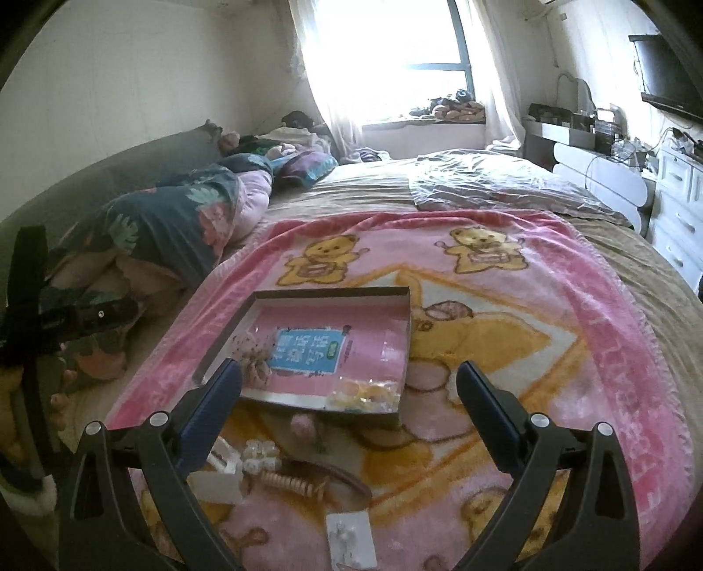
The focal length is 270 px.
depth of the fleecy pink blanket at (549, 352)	297 mm.
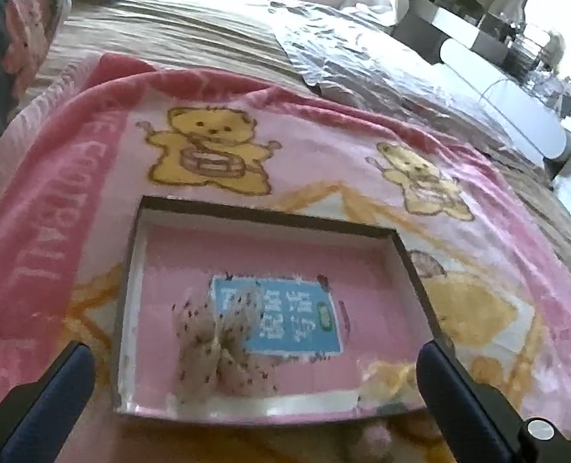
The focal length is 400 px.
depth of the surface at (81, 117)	485 mm.
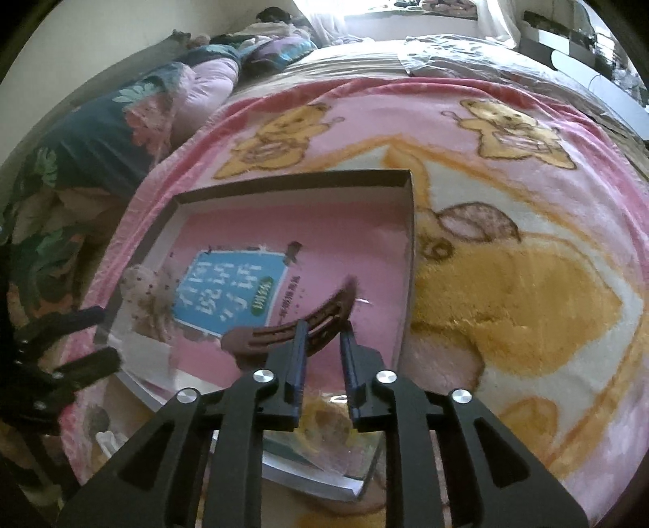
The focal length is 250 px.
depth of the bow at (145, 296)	204 mm.
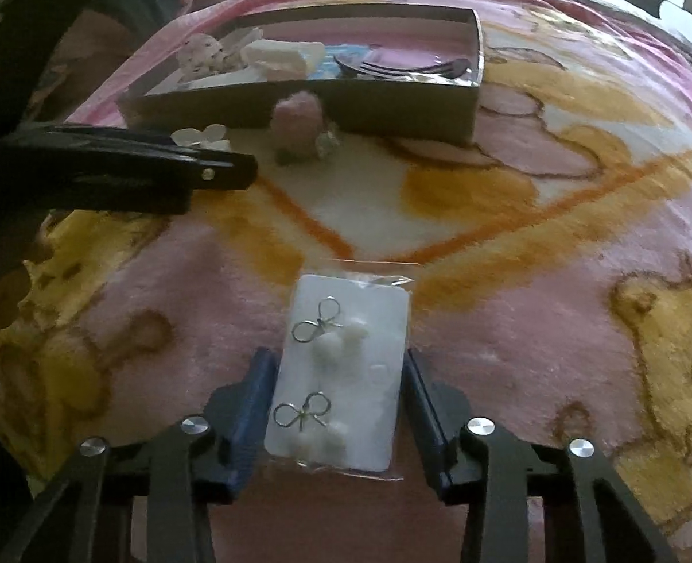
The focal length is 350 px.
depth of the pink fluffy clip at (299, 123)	178 mm.
